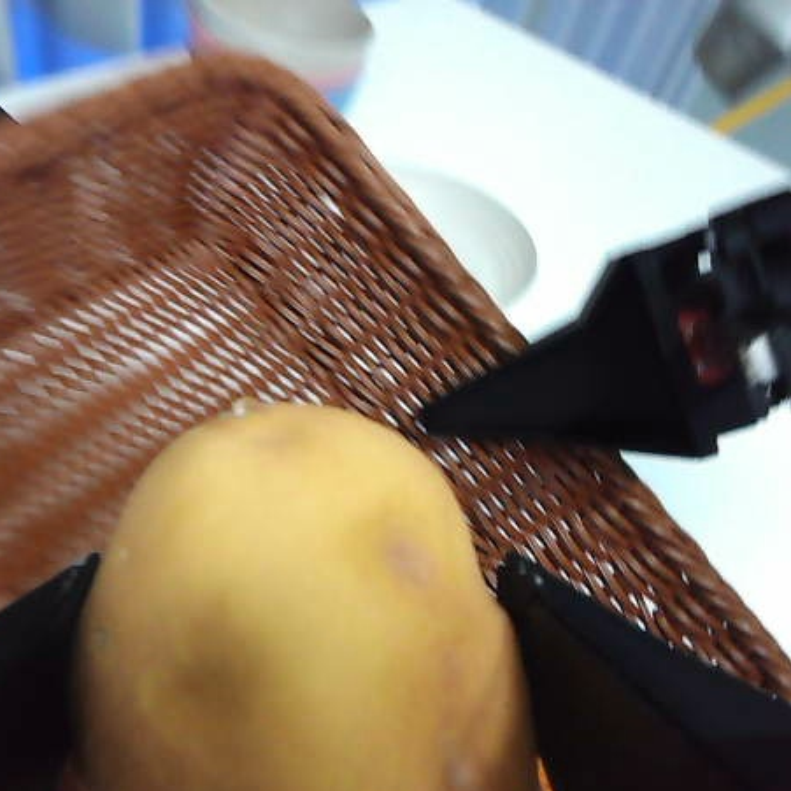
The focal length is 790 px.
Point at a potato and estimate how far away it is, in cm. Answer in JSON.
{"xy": [297, 674], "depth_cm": 8.8}
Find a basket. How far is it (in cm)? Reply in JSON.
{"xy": [297, 279], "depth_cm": 31.3}
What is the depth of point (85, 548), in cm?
25.9
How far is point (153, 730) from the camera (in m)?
0.092
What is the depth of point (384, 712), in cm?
8.9
